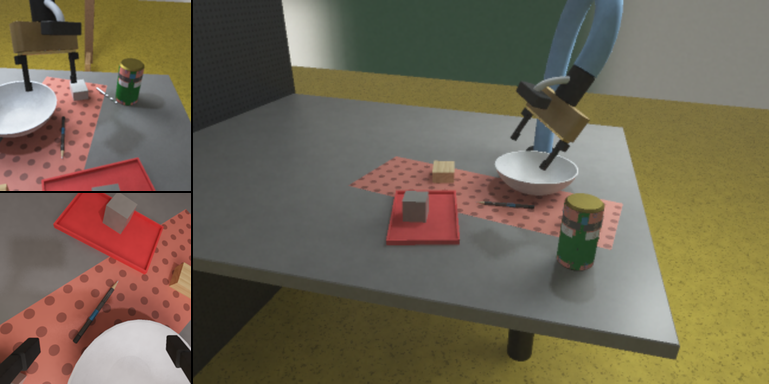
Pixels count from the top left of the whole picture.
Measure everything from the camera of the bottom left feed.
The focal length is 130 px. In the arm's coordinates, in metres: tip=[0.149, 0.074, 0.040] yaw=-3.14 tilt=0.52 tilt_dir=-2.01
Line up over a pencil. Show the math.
Pencil: at (94, 314)
Where the gripper would land: (91, 332)
Offset right in the picture ≈ 0.003 m
Offset up in the picture ≈ 0.029 m
Picture right, in the arm's axes = (cos(yaw), sin(yaw)) = (cos(-3.14), sin(-3.14)) = (-1.000, -0.002)
Picture up, in the arm's axes = (-sin(yaw), cos(yaw)) = (0.002, -1.000)
Move = offset right * picture right + offset up * picture up = 0.003 * (-1.000, -0.002) + 0.029 * (0.002, -1.000) = (-0.003, -0.029) m
New position = tip + move = (0.149, 0.074) + (-0.003, -0.029) = (0.146, 0.045) m
Length of the move = sqrt((-0.003)^2 + (-0.029)^2) = 0.029 m
Lined up to begin with (within 0.02 m)? 0.029 >= 0.02, so no
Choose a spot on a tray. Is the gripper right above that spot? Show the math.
Tray: at (104, 237)
Where the gripper would land: (91, 332)
Offset right in the picture ≈ 0.019 m
Offset up in the picture ≈ 0.185 m
Picture right, in the arm's axes = (cos(yaw), sin(yaw)) = (cos(-3.14), sin(-3.14)) = (-1.000, -0.002)
Picture up, in the arm's axes = (-sin(yaw), cos(yaw)) = (0.002, -1.000)
Move = offset right * picture right + offset up * picture up = 0.019 * (-1.000, -0.002) + 0.185 * (0.002, -1.000) = (-0.019, -0.185) m
New position = tip + move = (0.149, 0.074) + (-0.019, -0.185) = (0.130, -0.111) m
Length of the move = sqrt((-0.019)^2 + (-0.185)^2) = 0.186 m
Lined up (within 0.02 m)? 0.186 >= 0.02, so no
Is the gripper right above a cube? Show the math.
Cube: at (119, 212)
Where the gripper would land: (91, 332)
Offset right in the picture ≈ 0.039 m
Offset up in the picture ≈ 0.212 m
Picture right, in the arm's axes = (cos(yaw), sin(yaw)) = (cos(-3.14), sin(-3.14)) = (-1.000, -0.002)
Picture up, in the arm's axes = (-sin(yaw), cos(yaw)) = (0.002, -1.000)
Move = offset right * picture right + offset up * picture up = 0.039 * (-1.000, -0.002) + 0.212 * (0.002, -1.000) = (-0.039, -0.212) m
New position = tip + move = (0.149, 0.074) + (-0.039, -0.212) = (0.110, -0.138) m
Length of the move = sqrt((-0.039)^2 + (-0.212)^2) = 0.216 m
Lined up (within 0.02 m)? 0.216 >= 0.02, so no
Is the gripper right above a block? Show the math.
Block: at (190, 282)
Where the gripper would land: (91, 332)
Offset right in the picture ≈ 0.192 m
Offset up in the picture ≈ 0.090 m
Picture right, in the arm's axes = (cos(yaw), sin(yaw)) = (cos(-3.14), sin(-3.14)) = (-1.000, -0.002)
Picture up, in the arm's axes = (-sin(yaw), cos(yaw)) = (0.002, -1.000)
Move = offset right * picture right + offset up * picture up = 0.192 * (-1.000, -0.002) + 0.090 * (0.002, -1.000) = (-0.192, -0.090) m
New position = tip + move = (0.149, 0.074) + (-0.192, -0.090) = (-0.043, -0.016) m
Length of the move = sqrt((-0.192)^2 + (-0.090)^2) = 0.212 m
Lined up (within 0.02 m)? 0.212 >= 0.02, so no
